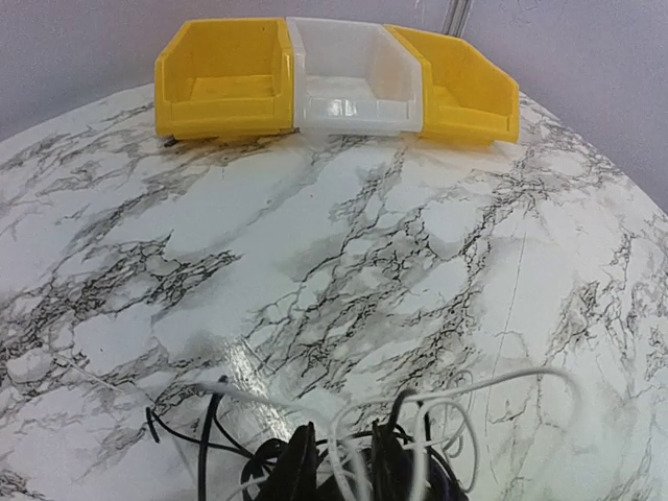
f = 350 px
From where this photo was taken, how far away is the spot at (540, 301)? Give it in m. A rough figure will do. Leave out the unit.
0.24
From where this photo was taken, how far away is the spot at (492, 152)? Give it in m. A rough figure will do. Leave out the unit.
0.36
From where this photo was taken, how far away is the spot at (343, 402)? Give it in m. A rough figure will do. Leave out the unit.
0.18
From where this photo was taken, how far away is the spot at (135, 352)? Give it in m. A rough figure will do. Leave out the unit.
0.18
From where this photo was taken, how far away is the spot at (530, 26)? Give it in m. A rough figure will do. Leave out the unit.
0.49
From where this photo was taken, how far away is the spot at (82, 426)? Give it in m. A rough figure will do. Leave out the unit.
0.14
